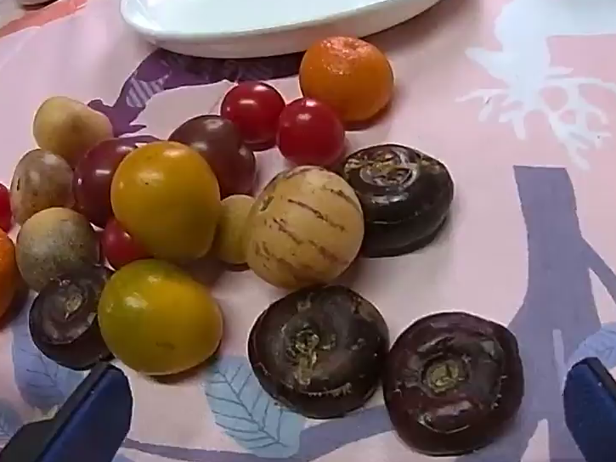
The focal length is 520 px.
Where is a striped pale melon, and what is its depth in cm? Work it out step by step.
Position in the image: (303, 228)
Opposite edges: (243, 237), (362, 215)
Size in pixels = √((362 − 243)² + (237 − 215)²) = 121 px
Actual size ≈ 3.8 cm
Distance = focal length × actual size / size in pixels = 520 × 3.8 / 121 = 16.3 cm
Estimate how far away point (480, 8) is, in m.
0.308
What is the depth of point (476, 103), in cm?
24.4
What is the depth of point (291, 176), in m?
0.166
